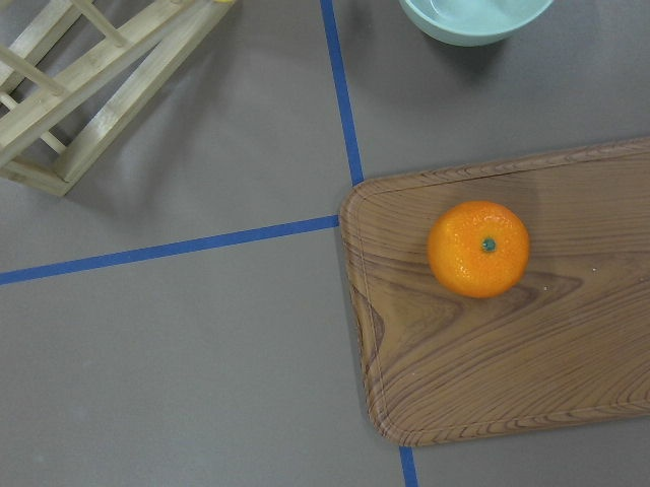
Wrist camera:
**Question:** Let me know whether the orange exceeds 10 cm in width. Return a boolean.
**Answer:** false

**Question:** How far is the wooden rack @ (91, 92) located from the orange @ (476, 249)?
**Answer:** 30.3 cm

